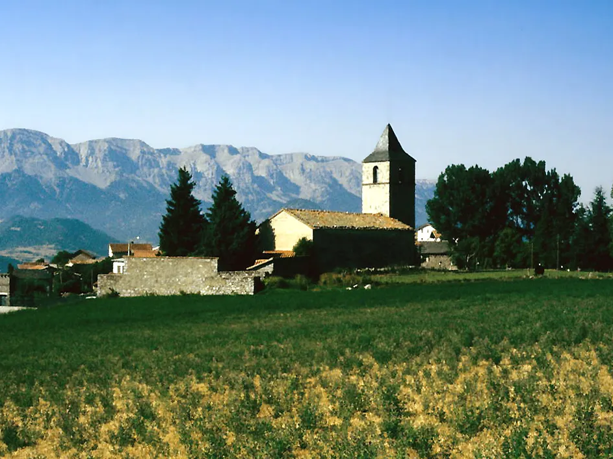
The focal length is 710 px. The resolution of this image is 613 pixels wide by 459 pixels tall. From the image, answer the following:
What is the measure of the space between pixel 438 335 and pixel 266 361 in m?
6.03

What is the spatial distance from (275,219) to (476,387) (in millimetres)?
45657

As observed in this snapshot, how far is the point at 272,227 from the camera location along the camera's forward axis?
60.5 m

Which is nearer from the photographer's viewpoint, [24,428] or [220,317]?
[24,428]

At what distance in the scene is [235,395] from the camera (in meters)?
16.1

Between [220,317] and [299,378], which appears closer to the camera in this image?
[299,378]

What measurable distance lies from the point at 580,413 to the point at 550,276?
46159 mm

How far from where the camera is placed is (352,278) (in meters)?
49.4

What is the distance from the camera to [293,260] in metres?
53.0

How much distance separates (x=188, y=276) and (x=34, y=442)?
36351 millimetres

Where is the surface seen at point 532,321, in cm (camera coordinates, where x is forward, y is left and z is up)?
(2495, -795, -322)

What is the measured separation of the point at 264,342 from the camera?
2461 centimetres

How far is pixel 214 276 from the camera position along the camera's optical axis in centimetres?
4888

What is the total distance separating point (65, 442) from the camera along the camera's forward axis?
13.6 m

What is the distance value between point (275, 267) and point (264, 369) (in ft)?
105

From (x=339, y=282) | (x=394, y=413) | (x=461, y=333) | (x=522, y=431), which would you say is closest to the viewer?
(x=522, y=431)

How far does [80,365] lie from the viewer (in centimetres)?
2255

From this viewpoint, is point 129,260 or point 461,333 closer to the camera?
point 461,333

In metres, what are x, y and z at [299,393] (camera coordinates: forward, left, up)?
(15.90, 0.16, -3.66)

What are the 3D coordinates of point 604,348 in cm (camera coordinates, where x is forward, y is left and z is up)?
(1814, -764, -305)

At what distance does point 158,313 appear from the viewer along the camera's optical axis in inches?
1537

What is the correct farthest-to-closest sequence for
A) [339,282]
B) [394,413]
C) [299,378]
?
[339,282], [299,378], [394,413]

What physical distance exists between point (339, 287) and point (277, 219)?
506 inches
